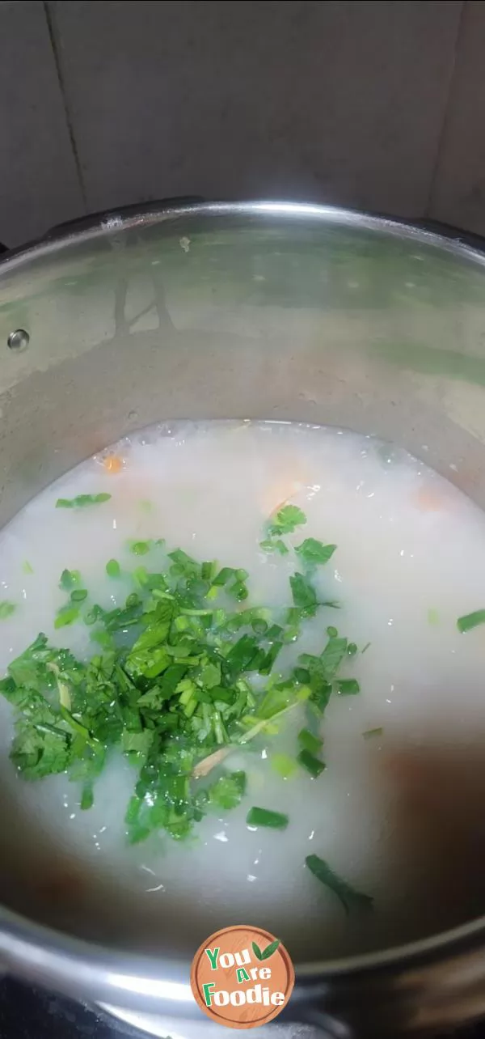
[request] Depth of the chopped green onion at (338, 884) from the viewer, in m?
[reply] 0.409
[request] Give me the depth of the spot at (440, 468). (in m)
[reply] 0.532
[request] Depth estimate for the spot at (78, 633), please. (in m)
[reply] 0.475
